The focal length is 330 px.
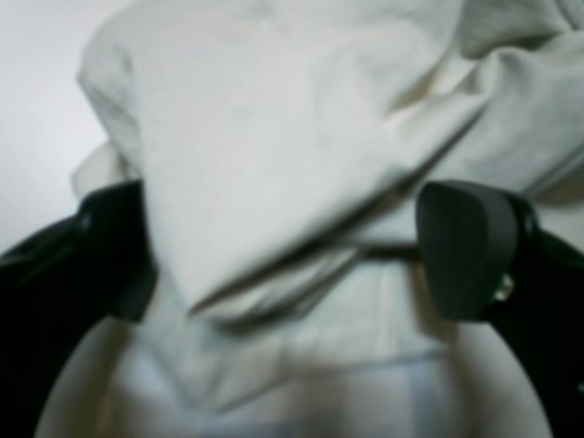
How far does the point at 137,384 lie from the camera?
0.374ft

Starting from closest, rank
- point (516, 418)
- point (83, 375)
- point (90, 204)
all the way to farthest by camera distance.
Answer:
point (90, 204), point (83, 375), point (516, 418)

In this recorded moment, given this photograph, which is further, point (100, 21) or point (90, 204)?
point (100, 21)

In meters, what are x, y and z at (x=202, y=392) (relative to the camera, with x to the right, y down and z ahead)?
(-0.032, 0.062, 0.117)

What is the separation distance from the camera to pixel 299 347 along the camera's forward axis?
127 millimetres

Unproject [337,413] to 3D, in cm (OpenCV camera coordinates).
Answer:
(1.8, 7.8, 13.1)

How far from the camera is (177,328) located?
116 millimetres

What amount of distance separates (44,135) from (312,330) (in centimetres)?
12.1

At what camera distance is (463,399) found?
0.477ft

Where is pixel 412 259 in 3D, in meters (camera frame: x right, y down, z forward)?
(0.052, 0.017, 0.142)

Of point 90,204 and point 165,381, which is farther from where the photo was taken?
point 165,381

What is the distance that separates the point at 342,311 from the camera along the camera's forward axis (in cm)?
13.3

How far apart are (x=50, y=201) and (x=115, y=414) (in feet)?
0.251

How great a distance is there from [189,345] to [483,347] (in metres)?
0.130

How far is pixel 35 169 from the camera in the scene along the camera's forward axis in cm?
11.4

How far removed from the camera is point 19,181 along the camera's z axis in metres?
0.113

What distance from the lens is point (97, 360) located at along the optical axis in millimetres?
112

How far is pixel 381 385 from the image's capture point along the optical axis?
13.6 centimetres

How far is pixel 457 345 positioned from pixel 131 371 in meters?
0.134

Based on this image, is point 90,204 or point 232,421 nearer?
point 90,204

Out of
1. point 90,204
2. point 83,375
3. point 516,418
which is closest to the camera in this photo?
point 90,204
